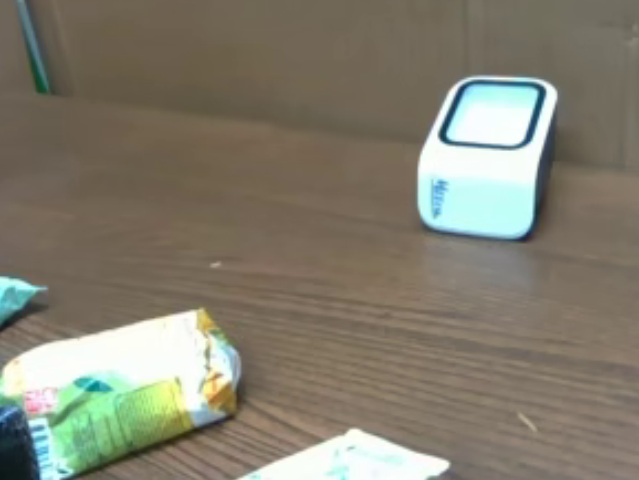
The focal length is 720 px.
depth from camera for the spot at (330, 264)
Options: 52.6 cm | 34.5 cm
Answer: 52.6 cm
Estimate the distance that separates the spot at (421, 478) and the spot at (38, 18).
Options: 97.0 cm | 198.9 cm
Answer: 97.0 cm
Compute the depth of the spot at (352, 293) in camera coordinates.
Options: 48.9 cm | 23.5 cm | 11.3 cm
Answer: 48.9 cm
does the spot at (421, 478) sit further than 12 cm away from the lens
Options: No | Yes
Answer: Yes
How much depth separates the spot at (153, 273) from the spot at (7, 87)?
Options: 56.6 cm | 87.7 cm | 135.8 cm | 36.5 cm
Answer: 56.6 cm
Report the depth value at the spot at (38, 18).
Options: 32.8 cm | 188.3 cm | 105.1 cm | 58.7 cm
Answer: 105.1 cm
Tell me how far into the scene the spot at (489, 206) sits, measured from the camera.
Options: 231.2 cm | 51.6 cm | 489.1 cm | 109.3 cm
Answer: 51.6 cm
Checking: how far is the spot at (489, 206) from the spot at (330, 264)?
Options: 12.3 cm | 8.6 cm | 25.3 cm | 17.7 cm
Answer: 12.3 cm
